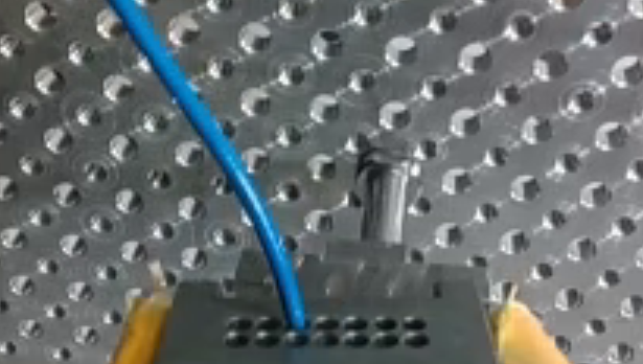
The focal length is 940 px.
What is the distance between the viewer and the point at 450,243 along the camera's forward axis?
0.294 meters

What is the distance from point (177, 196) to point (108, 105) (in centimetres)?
3.6

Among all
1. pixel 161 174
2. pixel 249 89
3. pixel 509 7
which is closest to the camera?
pixel 509 7

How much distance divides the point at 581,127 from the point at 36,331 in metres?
0.202

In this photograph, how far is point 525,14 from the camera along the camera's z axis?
248 mm

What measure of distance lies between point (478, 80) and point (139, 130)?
10.1cm

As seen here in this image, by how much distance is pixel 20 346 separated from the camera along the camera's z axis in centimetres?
34.0

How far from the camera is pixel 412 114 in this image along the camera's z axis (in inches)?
10.60

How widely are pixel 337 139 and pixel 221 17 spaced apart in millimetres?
49

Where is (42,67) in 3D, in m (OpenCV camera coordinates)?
(-0.081, -0.033, 0.274)

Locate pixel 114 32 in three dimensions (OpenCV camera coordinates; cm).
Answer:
(-5.8, -4.2, 26.7)

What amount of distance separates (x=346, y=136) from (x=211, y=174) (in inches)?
1.74

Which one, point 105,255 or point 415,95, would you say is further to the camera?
point 105,255

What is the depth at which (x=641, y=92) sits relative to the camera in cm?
25.7

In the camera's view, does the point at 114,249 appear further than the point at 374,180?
Yes

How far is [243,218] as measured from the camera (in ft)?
0.978

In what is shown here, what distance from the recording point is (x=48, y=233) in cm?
30.9

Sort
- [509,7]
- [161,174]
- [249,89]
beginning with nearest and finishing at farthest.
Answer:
[509,7], [249,89], [161,174]

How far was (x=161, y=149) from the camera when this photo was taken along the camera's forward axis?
11.22 inches

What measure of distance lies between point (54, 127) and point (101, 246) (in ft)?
0.149

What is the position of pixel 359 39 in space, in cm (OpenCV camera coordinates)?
(1.0, -3.9, 25.8)

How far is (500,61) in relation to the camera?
0.257 metres

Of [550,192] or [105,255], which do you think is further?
[105,255]
